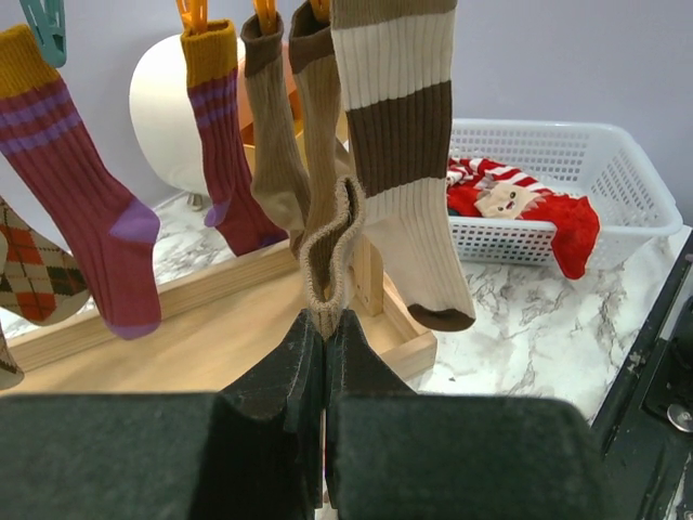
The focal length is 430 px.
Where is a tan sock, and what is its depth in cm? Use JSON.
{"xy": [279, 189], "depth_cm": 38.5}
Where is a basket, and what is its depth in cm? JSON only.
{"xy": [596, 161], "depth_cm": 67.9}
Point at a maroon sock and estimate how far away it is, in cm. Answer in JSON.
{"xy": [109, 230], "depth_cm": 39.6}
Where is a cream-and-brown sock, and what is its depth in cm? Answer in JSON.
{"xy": [393, 43], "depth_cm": 17.0}
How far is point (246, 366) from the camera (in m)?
0.499
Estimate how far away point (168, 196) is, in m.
0.756
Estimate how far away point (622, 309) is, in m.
0.540
